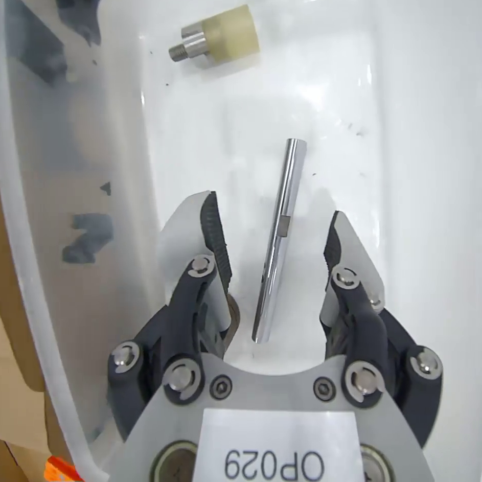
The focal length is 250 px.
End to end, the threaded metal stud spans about 6.1 centimeters.
